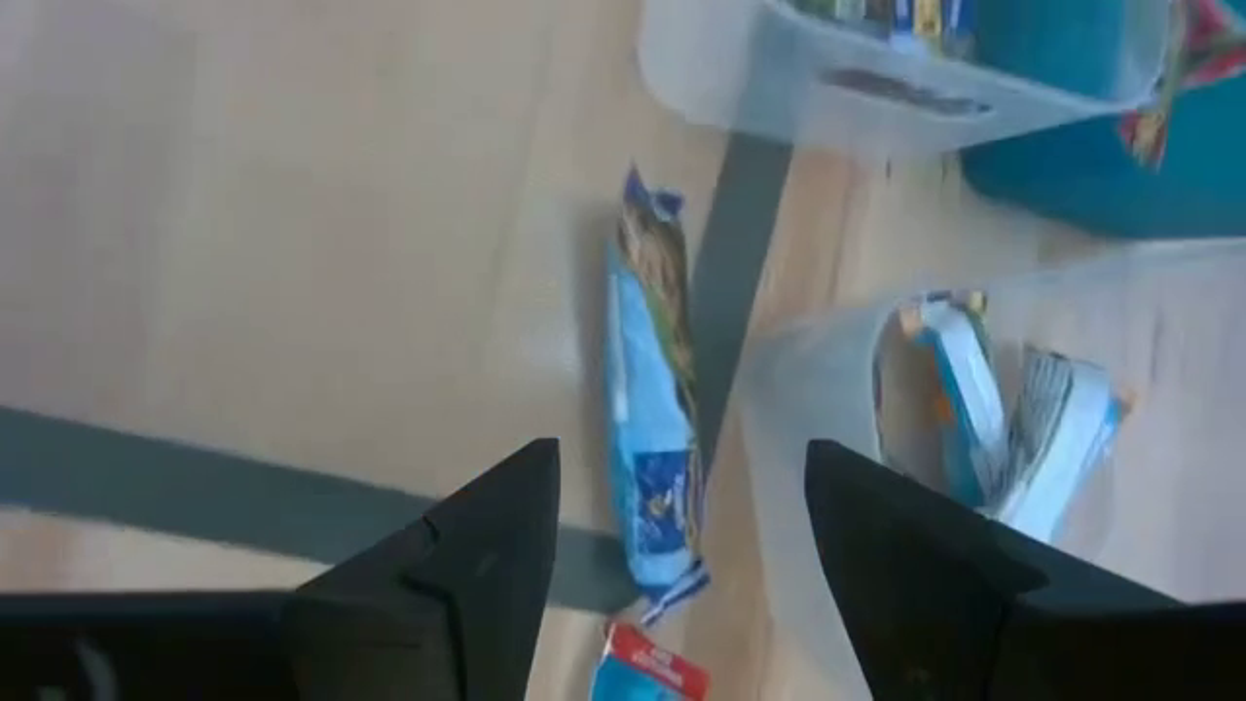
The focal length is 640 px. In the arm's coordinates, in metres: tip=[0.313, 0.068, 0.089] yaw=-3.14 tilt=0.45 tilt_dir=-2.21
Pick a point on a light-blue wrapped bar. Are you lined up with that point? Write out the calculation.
Light-blue wrapped bar: at (653, 421)
Spot straight below the gripper: (568, 409)
Offset right in the image ~ 0.021 m
Offset up in the image ~ -0.003 m
Image right, in the arm's axes = (cos(yaw), sin(yaw)) = (cos(-3.14), sin(-3.14)) = (-1.000, -0.002)
Image up, in the arm's axes = (-sin(yaw), cos(yaw)) = (0.002, -1.000)
Move = offset right * image right + offset up * image up = 0.021 * (-1.000, -0.002) + (-0.003) * (0.002, -1.000) = (-0.021, 0.003) m
Goal = tip + move = (0.313, 0.068) + (-0.021, 0.003) = (0.292, 0.071) m
Distance to move = sqrt((-0.021)**2 + 0.003**2) = 0.021 m
Lined up (within 0.02 m)? 0.021 >= 0.02, so no
